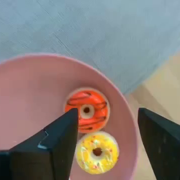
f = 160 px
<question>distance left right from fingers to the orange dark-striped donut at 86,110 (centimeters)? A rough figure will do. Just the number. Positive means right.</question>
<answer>-2</answer>
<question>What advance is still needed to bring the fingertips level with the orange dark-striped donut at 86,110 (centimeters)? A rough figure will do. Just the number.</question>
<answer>6</answer>
